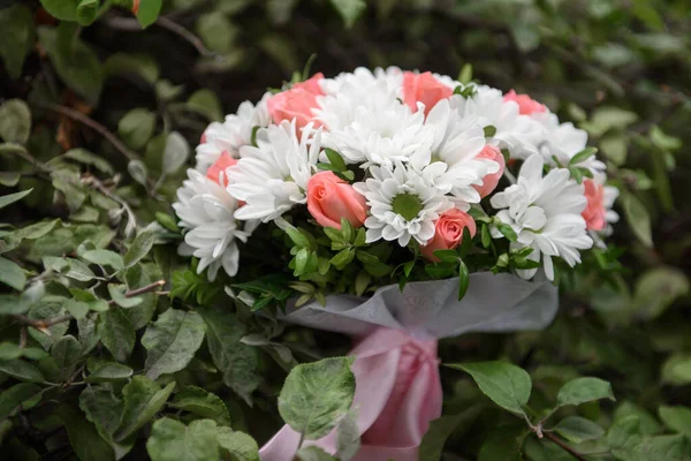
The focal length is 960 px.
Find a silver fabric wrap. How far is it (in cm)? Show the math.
Pixel: (437, 307)
Opposite edges: (282, 318), (556, 300)
Apparent span = sqrt((556 - 282)^2 + (318 - 300)^2) = 275 px
Real span: about 17.2 cm
Distance from the camera = focal length * real span / apparent span = 960 * 17.2 / 275 = 60.0 cm
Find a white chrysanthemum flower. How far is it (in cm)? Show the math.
Pixel: (545, 214)
Opposite edges: (525, 160), (571, 266)
Apparent span = sqrt((571 - 525)^2 + (266 - 160)^2) = 116 px
Real span: about 6.9 cm
Distance from the camera = focal length * real span / apparent span = 960 * 6.9 / 116 = 57.1 cm
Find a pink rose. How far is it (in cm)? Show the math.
Pixel: (296, 103)
Opposite edges: (272, 119), (323, 78)
Apparent span = sqrt((323 - 272)^2 + (119 - 78)^2) = 65 px
Real span: about 4.0 cm
Distance from the camera = focal length * real span / apparent span = 960 * 4.0 / 65 = 59.1 cm
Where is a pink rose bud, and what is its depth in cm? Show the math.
Pixel: (334, 201)
Opposite edges: (308, 182), (364, 221)
Apparent span = sqrt((364 - 308)^2 + (221 - 182)^2) = 68 px
Real span: about 3.9 cm
Distance from the camera = focal length * real span / apparent span = 960 * 3.9 / 68 = 55.1 cm
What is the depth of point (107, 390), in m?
0.561
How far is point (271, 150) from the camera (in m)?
0.581
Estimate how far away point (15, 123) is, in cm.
68.5
